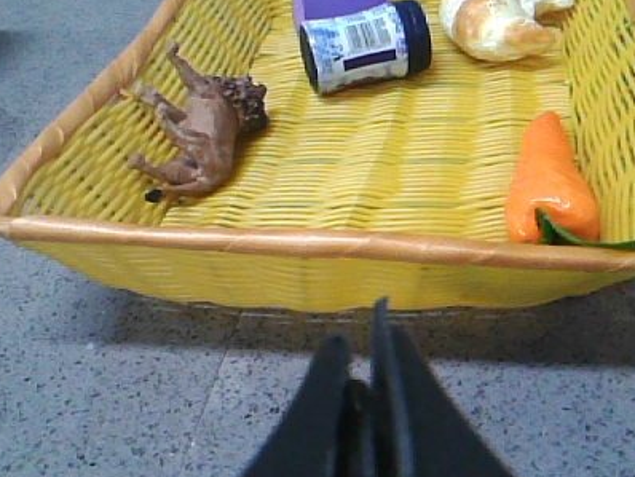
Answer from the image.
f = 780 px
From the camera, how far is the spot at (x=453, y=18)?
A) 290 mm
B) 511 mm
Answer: B)
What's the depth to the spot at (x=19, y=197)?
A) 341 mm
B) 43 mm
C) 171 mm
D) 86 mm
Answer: A)
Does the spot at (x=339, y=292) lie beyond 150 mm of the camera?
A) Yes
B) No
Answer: A)
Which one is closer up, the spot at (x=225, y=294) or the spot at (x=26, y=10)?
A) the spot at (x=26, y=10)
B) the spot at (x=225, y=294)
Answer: B)
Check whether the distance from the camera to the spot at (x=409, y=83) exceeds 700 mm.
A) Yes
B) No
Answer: B)
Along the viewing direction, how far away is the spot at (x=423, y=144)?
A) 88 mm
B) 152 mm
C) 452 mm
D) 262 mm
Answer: C)
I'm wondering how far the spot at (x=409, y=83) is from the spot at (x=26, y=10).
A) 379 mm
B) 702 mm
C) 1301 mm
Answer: A)
